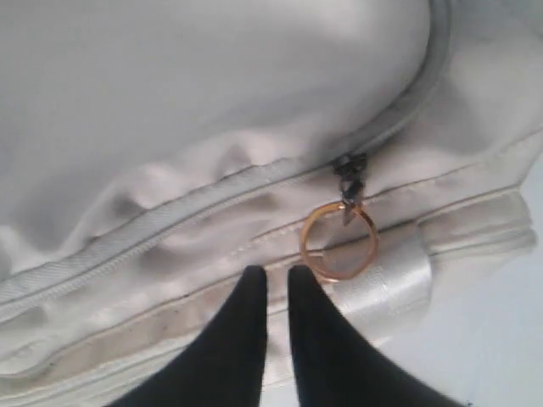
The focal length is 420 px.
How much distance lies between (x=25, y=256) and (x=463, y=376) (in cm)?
27.0

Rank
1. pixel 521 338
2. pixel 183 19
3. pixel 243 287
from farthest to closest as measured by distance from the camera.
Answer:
pixel 521 338 → pixel 183 19 → pixel 243 287

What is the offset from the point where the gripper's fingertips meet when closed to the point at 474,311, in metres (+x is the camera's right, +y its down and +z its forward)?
(0.135, 0.052, 0.161)

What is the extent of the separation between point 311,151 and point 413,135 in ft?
0.13

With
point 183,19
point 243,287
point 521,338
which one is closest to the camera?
point 243,287

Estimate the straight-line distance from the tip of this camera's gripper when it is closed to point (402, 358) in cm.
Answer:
20.8

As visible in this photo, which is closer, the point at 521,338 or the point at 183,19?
the point at 183,19

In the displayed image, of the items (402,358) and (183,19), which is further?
(402,358)

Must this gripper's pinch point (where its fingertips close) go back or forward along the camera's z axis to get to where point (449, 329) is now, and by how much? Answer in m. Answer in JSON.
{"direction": "forward", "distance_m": 0.165}

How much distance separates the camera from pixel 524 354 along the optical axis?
27.1 centimetres

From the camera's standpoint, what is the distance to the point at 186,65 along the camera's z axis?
0.21 metres

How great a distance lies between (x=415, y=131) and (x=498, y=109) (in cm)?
2.8

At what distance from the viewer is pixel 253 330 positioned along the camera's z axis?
0.08 m

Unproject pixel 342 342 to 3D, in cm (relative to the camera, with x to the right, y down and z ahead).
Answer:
(1.3, 2.9, 7.8)

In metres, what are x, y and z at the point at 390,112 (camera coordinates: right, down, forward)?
(0.045, -0.027, 0.156)

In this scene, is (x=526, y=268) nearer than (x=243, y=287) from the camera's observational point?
No

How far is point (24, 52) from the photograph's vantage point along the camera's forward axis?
218mm

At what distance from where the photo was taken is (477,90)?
151 mm

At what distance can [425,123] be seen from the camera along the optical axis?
154 millimetres

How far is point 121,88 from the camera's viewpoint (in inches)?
8.39

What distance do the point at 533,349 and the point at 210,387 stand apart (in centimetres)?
28.3

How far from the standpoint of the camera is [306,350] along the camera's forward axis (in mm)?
79

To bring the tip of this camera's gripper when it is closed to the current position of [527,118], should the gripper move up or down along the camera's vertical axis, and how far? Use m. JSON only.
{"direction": "up", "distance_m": 0.055}

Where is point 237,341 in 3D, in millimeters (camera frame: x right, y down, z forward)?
(-6, 29, 78)

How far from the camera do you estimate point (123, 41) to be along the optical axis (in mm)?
218

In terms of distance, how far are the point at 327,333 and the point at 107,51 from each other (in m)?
0.19

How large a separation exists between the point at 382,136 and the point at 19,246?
0.15 m
